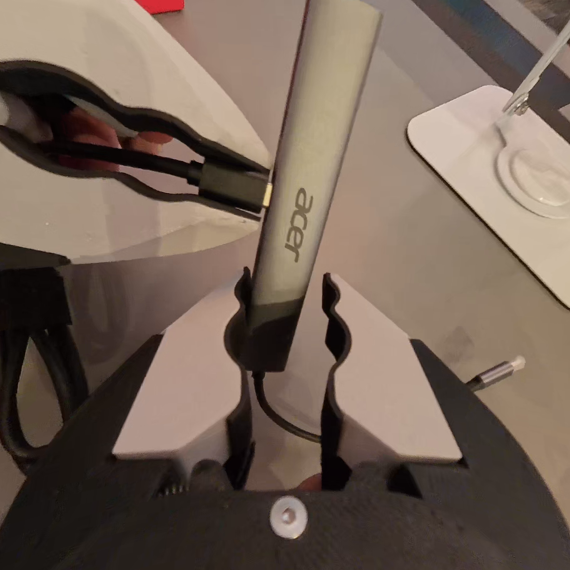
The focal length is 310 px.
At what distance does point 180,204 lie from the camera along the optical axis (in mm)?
90

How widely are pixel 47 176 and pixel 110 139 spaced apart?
0.05 m

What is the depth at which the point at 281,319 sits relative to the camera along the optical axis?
0.12 m

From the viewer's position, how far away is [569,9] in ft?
7.35

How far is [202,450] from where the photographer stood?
6.3 centimetres

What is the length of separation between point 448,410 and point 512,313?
209mm

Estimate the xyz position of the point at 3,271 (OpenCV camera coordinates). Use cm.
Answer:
(-9.6, -0.4, 10.7)

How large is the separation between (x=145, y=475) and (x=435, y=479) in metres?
0.06

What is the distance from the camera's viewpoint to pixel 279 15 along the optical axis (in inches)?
13.01

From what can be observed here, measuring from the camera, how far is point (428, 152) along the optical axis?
28.2 centimetres

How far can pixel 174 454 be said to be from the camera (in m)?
0.06

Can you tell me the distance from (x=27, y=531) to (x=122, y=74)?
9.7cm

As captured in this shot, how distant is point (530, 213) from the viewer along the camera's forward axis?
274mm

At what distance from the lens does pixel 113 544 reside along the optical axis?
44mm

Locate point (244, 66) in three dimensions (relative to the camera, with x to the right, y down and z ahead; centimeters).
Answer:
(-3.6, -19.2, 28.9)

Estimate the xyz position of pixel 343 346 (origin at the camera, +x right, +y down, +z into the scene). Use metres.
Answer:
(0.019, 0.020, 0.097)

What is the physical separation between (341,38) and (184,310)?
149 millimetres
